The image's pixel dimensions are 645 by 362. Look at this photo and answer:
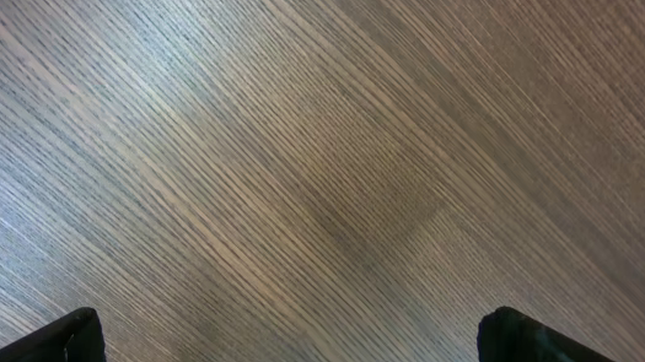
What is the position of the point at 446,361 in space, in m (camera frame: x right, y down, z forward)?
(0.065, 0.095, 0.210)

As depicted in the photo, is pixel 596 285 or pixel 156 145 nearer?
pixel 156 145

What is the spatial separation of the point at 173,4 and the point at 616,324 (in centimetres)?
28.0

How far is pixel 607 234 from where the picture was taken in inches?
8.62

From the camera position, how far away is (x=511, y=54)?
0.201 m

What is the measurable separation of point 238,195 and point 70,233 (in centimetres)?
7.8

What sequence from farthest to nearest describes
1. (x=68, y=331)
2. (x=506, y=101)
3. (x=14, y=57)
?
(x=506, y=101) > (x=14, y=57) > (x=68, y=331)

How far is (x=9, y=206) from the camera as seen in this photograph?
0.549ft

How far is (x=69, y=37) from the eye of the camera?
166mm

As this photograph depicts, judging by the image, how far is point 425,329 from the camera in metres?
0.206

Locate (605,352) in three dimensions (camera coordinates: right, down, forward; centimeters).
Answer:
(15.6, 9.5, 22.6)

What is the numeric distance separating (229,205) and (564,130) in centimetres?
17.2

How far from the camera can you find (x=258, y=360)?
19.3 cm

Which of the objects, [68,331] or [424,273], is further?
[424,273]

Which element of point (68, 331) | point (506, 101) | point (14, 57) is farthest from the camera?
point (506, 101)

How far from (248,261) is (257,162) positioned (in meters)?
0.048

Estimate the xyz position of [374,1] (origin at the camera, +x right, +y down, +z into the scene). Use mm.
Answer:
(24, -83, 187)

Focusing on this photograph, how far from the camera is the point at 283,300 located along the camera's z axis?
192mm

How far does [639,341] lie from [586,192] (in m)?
0.093

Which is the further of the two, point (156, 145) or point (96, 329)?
point (156, 145)

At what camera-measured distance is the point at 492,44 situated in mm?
199

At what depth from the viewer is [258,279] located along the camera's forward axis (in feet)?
0.621
